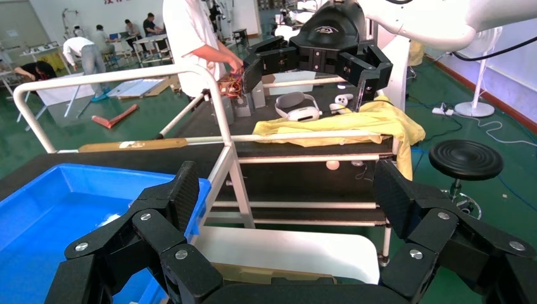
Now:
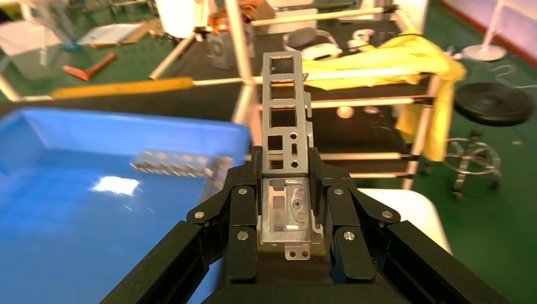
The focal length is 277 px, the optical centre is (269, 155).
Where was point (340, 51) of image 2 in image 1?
[320, 113]
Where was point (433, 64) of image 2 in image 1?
[391, 128]
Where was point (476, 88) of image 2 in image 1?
[451, 144]
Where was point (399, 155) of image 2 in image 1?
[375, 205]
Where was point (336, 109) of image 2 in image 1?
[325, 162]
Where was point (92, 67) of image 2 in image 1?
[116, 117]
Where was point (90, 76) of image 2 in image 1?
[114, 124]
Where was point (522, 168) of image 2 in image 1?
[509, 220]
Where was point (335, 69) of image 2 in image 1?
[312, 129]
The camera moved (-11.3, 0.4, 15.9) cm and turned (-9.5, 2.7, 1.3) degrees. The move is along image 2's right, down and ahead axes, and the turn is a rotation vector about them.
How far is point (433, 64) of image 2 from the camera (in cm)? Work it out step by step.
Same point in image 1: (391, 128)
Lens distortion: small
Corrected for the turn = (391, 128) rotated by (9.5, -2.7, -1.3) degrees = (378, 79)
Disparity in x = 378 − 433 = -55 px
Pixels from centre = 378 − 269 = 109 px
Depth = (focal length × move right − pixels from centre × move ahead) ÷ disparity = (277 × (-11.3) − 109 × 15.9) ÷ (-55) = (-3130.1 − 1733.1) ÷ (-55) = -4863.2 ÷ (-55) = 88.4 cm
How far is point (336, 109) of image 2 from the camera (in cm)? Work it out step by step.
Same point in image 1: (325, 162)
Lens distortion: small
Corrected for the turn = (325, 162) rotated by (9.5, -2.7, -1.3) degrees = (312, 115)
Disparity in x = 312 − 336 = -24 px
Pixels from centre = 312 − 269 = 43 px
Depth = (focal length × move right − pixels from centre × move ahead) ÷ disparity = (277 × (-11.3) − 43 × 15.9) ÷ (-24) = (-3130.1 − 683.7) ÷ (-24) = -3813.8 ÷ (-24) = 158.9 cm
